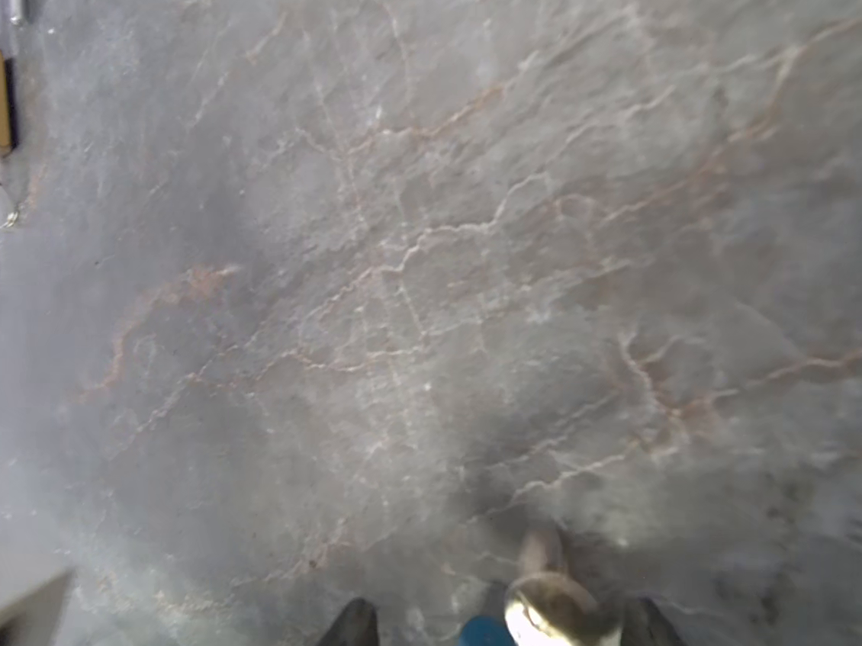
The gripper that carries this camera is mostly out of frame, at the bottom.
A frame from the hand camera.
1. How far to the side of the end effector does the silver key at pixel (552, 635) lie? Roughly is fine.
0.01 m to the right
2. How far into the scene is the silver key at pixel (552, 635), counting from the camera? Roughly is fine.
0.10 m
